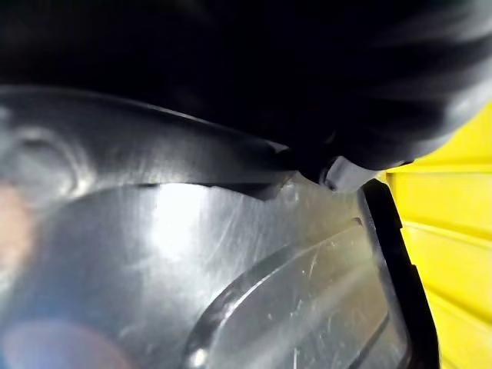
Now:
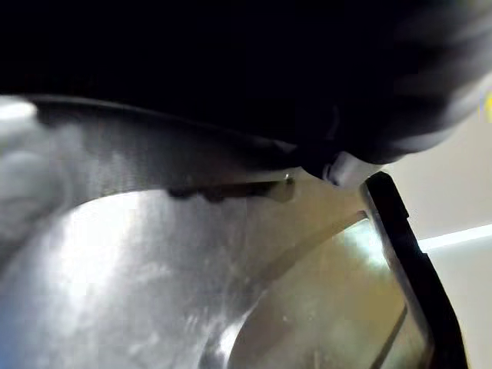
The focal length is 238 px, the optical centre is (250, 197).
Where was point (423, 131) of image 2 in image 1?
on the gripper
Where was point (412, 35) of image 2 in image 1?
on the gripper
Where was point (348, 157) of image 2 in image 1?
on the gripper
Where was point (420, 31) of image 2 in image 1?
on the gripper
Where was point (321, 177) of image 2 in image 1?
on the gripper
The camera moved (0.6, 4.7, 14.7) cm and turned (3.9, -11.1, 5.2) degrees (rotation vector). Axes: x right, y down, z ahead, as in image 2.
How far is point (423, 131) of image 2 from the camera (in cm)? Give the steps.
Match in image 1: it moves with the camera, so can't triangulate
Estimated depth: about 6.3 cm
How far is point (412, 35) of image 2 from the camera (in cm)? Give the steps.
Match in image 1: it moves with the camera, so can't triangulate
Estimated depth: about 4.6 cm
